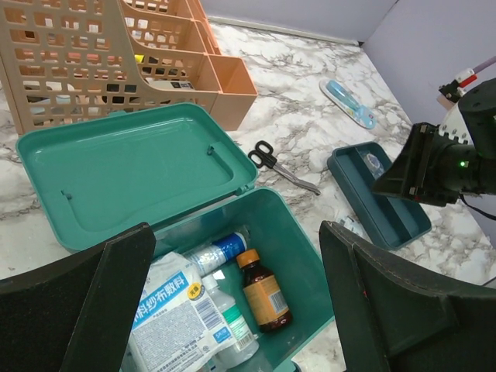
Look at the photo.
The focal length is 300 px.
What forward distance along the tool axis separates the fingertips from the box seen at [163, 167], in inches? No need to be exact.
7 in.

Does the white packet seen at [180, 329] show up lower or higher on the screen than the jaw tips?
Lower.

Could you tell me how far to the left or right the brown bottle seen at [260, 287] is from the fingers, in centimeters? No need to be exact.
2 cm to the right.

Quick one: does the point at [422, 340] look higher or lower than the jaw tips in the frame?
Lower.

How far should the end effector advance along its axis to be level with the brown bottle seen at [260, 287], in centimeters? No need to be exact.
6 cm.

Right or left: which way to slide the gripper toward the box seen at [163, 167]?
Left.

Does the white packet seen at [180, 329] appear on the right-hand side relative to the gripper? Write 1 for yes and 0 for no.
0

